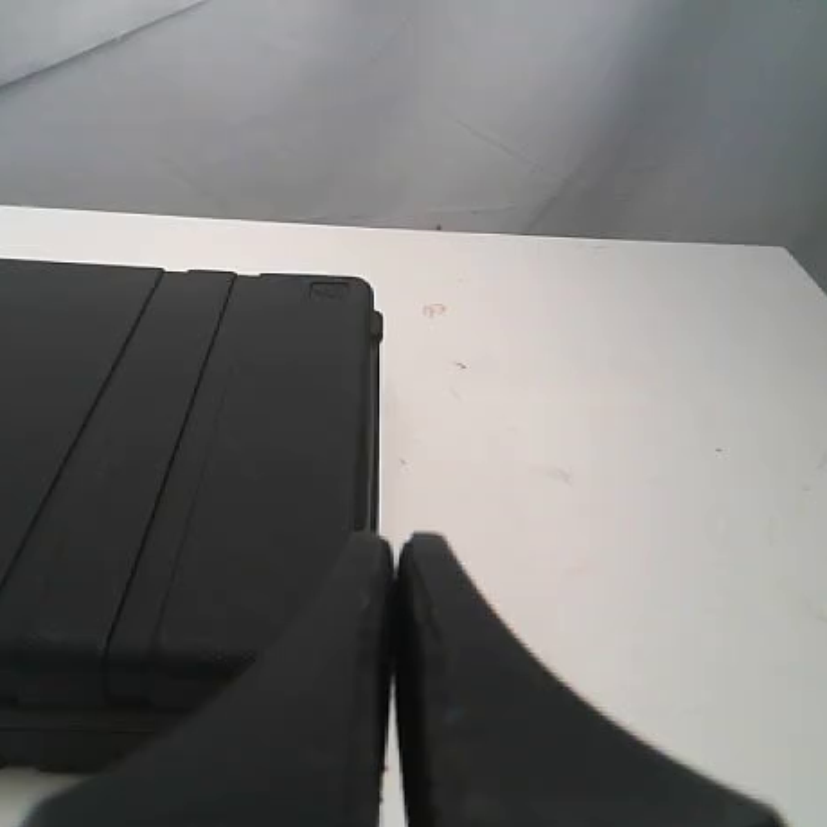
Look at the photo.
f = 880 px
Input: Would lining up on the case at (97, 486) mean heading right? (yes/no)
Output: No
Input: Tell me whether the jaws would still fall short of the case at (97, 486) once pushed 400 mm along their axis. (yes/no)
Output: No
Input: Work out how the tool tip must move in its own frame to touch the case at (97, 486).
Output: Left 103 mm / down 70 mm / forward 191 mm
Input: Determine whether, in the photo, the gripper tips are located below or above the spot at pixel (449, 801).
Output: Above
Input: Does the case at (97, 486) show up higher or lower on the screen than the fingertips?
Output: Higher
